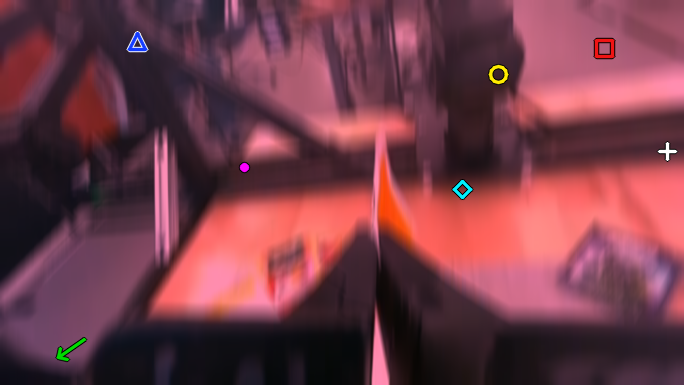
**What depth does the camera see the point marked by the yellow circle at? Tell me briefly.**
Somewhere near 32.6 centimetres.

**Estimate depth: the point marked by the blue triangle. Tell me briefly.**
36.3 centimetres or so.

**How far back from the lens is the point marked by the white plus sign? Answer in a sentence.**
It's 36.3 centimetres away.

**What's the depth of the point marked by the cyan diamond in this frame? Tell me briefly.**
39.5 centimetres from the camera.

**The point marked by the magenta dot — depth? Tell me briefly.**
About 50.5 centimetres from the camera.

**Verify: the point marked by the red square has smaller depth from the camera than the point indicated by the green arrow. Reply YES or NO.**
NO

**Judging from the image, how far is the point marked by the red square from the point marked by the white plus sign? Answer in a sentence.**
The distance is about 281.7 centimetres.

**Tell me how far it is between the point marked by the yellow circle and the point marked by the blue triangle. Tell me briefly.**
About 36.8 centimetres.

